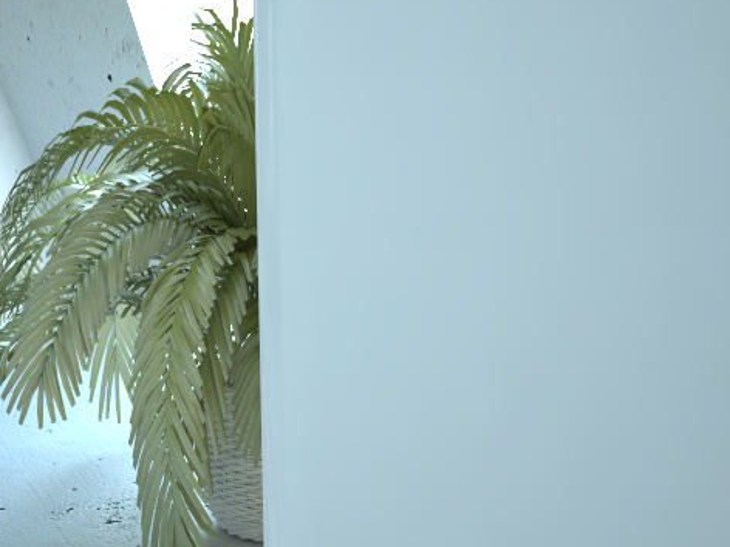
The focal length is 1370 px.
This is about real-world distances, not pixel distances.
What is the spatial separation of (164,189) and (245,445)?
424 millimetres

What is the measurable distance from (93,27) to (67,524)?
4.37 feet

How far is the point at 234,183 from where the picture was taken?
217 centimetres

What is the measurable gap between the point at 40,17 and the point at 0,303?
1.34 meters

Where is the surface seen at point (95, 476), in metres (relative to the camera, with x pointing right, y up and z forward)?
(-0.52, -0.39, 2.61)

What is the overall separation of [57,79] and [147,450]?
1711 millimetres

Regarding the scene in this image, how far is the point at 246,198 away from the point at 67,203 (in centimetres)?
29

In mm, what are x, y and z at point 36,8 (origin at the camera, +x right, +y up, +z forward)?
(-781, 631, 3196)

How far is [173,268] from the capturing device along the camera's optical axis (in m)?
1.98

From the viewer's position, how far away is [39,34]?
3256 millimetres

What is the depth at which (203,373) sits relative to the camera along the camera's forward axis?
1934 millimetres

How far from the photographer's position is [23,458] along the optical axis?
2717 millimetres

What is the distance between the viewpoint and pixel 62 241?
1989 millimetres

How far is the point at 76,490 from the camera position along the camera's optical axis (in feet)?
8.32

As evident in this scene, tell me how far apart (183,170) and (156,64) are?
4.04ft

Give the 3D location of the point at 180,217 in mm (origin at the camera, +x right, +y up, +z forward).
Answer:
(-292, 89, 2146)

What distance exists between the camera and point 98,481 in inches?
102

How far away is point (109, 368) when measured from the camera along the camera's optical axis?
277cm
